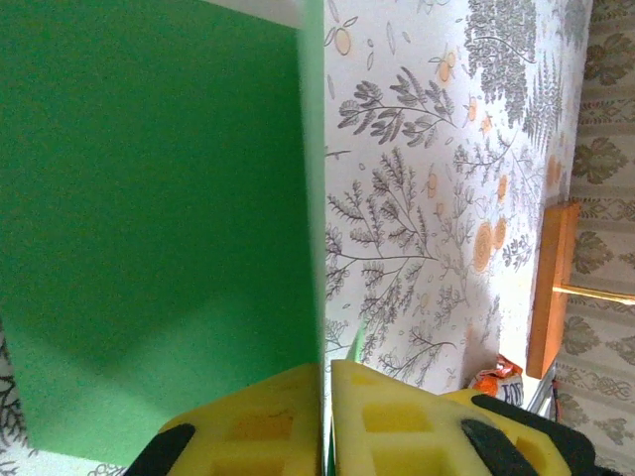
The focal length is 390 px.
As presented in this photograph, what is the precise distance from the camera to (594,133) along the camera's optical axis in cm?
56.8

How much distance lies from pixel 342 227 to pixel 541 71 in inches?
12.52

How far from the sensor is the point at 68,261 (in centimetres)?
8.2

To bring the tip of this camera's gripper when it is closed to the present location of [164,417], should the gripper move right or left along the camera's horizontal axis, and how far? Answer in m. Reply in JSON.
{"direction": "left", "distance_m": 0.044}

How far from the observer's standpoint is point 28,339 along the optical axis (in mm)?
80

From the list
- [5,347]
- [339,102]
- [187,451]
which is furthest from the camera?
[339,102]

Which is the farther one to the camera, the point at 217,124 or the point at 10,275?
the point at 217,124

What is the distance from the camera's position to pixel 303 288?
14.3cm

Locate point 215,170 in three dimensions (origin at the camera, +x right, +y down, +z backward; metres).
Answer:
(-0.029, -0.019, -0.107)

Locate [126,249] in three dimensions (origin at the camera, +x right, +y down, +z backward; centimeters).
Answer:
(-4.6, 0.3, -9.1)

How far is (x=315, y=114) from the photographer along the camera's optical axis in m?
0.14

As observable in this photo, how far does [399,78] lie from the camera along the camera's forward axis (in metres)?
0.18

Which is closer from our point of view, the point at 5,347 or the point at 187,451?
the point at 187,451

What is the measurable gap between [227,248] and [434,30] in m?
0.16

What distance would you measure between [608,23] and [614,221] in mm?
282

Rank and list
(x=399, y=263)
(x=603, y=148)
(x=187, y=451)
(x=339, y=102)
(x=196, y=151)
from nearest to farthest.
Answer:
(x=187, y=451) → (x=196, y=151) → (x=339, y=102) → (x=399, y=263) → (x=603, y=148)

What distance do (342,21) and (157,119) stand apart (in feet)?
0.29

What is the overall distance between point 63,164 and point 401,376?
7.71 inches

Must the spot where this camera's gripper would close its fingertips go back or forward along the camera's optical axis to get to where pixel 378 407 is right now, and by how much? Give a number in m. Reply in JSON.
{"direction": "back", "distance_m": 0.023}

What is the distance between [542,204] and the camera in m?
0.43

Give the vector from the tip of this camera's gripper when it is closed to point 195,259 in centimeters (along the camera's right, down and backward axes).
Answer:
(-3.6, -2.9, -1.2)

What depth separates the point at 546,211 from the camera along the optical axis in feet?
1.45

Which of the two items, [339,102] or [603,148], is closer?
[339,102]

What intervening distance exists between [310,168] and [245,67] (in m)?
0.04

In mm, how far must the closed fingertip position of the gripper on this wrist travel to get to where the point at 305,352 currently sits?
56

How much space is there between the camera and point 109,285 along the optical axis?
3.52 inches

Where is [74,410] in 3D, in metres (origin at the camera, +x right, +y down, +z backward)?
(-0.058, 0.040, -0.089)
